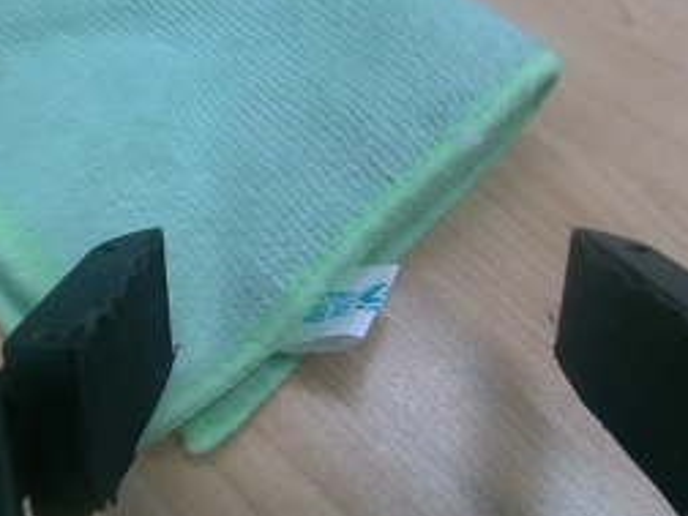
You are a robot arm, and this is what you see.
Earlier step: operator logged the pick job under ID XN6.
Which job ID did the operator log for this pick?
Job ID XN6
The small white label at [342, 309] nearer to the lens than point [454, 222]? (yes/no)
Yes.
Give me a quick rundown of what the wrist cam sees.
A folded light green cloth with a brighter green edge lies on a wood-grain surface. A small white tag with teal printing sticks out from its edge. Two dark gripper fingers show at the left and right sides of the view.
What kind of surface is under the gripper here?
It's a light brown surface with a wood grain.
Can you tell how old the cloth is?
No, the photo doesn't show how old the cloth is.
